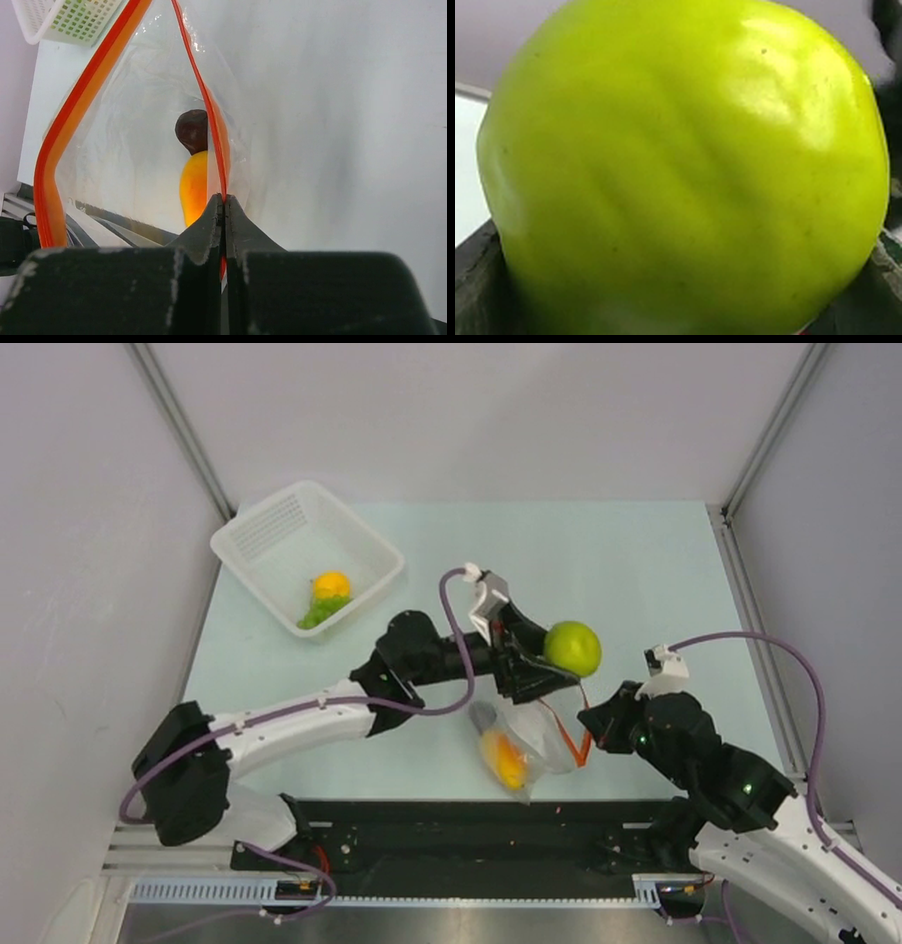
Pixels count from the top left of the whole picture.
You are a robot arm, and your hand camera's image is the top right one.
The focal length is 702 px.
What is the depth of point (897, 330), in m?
0.10
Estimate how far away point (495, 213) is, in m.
0.11
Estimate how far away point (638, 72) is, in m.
0.09
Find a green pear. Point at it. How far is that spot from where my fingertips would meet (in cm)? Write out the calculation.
Where the fingertips would meet: at (683, 213), depth ~ 14.9 cm
Green pear: at (682, 198), depth ~ 9.4 cm
Forward = object depth - fingertip depth = 9.4 - 14.9 = -5.5 cm
Right of the fingertips ~ 0.1 cm
Down from the fingertips ~ -0.8 cm
Distance = sqrt(forward**2 + right**2 + down**2) = sqrt((-5.5)**2 + 0.1**2 + (-0.8)**2) = 5.6 cm
